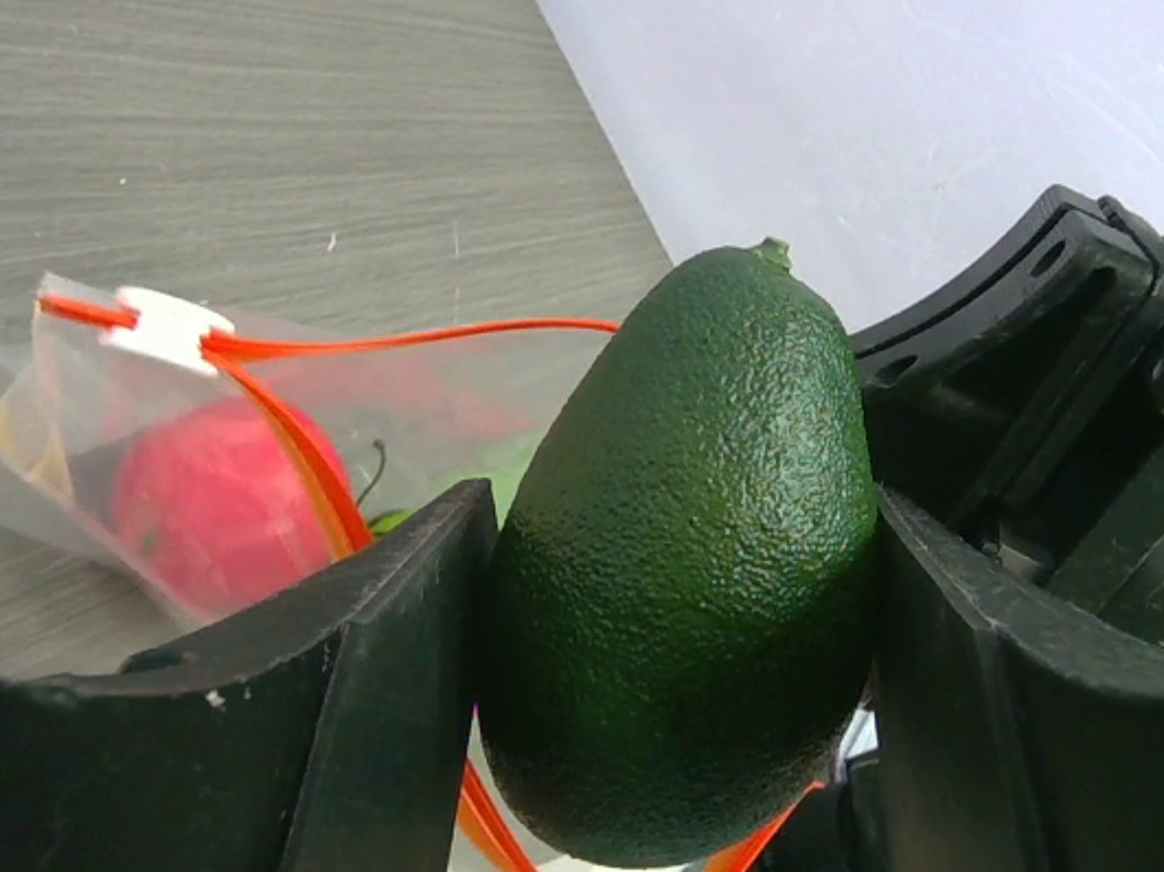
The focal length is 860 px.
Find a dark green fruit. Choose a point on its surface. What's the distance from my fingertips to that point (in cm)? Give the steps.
Where the fingertips would meet: pixel (669, 504), depth ≈ 14.9 cm
Dark green fruit: pixel (678, 594), depth ≈ 10.3 cm
Forward = object depth - fingertip depth = 10.3 - 14.9 = -4.6 cm
Right of the fingertips ≈ 0.2 cm
Down from the fingertips ≈ 0.6 cm
Total distance = sqrt(forward^2 + right^2 + down^2) = sqrt((-4.6)^2 + 0.2^2 + 0.6^2) = 4.6 cm
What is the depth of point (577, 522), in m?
0.110
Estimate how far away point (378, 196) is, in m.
0.506
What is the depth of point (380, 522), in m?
0.409
